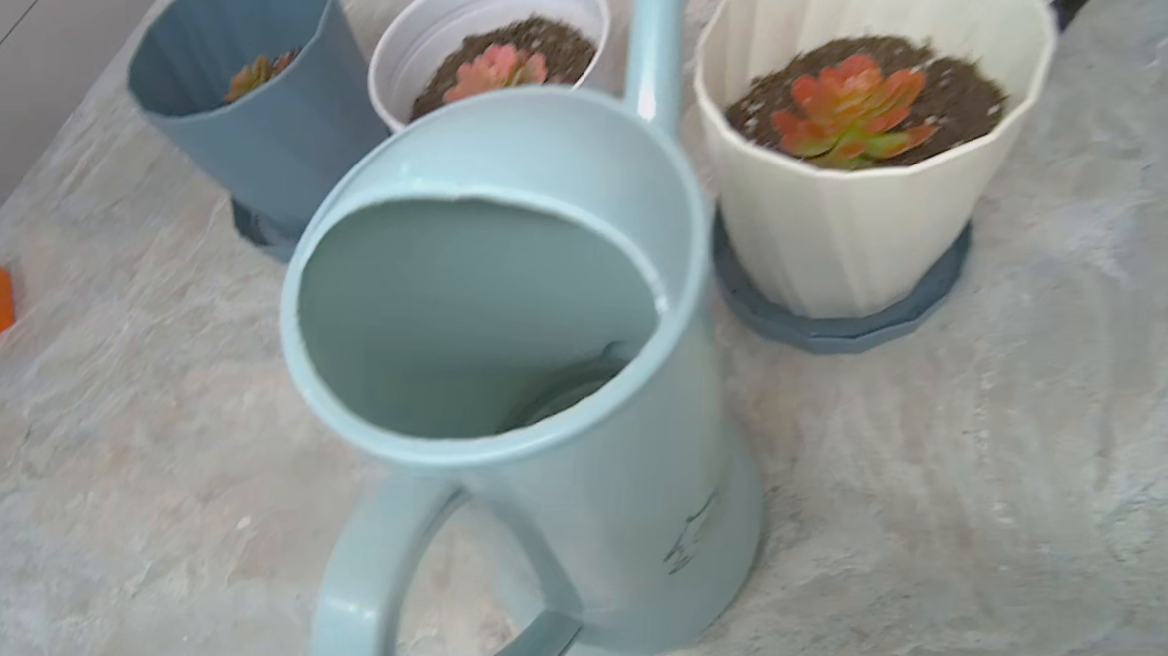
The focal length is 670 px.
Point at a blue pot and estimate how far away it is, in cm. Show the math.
Pixel: (275, 143)
Edges: (195, 162), (339, 5)
Size in the image = √((339 - 195)² + (162 - 5)²) = 213 px
Actual size ≈ 12.3 cm
Depth = focal length × actual size / size in the image = 670 × 12.3 / 213 = 38.7 cm
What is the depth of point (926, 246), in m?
0.302
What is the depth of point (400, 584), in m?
0.152
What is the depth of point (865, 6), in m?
0.341
